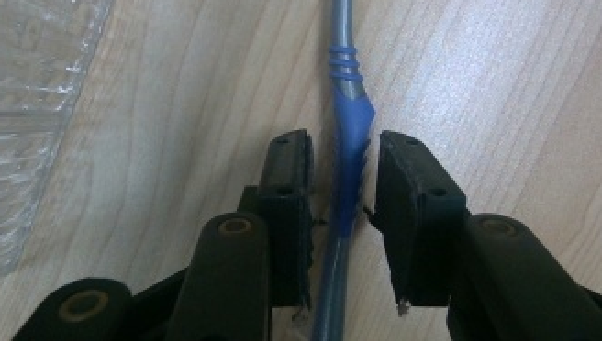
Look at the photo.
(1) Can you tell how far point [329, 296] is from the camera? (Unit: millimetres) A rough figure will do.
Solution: Its depth is about 110 mm.
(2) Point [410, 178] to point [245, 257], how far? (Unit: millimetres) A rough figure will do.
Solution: Roughly 35 mm in a straight line.
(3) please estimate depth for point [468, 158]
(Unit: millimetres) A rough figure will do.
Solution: Around 117 mm.
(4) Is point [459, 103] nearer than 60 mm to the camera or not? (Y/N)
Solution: N
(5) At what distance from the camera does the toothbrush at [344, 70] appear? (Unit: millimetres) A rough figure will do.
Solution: Maybe 105 mm.
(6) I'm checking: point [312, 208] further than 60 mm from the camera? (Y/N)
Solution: Y
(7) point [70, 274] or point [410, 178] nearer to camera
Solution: Point [410, 178], I think.
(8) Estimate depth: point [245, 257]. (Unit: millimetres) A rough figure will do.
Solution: Point [245, 257] sits about 65 mm away.
